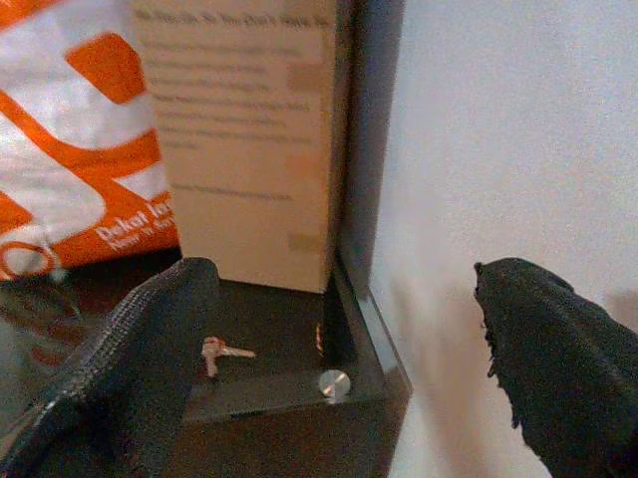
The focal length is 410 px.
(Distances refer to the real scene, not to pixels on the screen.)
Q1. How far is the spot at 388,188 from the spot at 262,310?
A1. 19 centimeters

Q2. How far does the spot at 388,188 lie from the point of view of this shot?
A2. 40 centimeters

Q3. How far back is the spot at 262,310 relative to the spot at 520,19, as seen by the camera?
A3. 24 centimeters

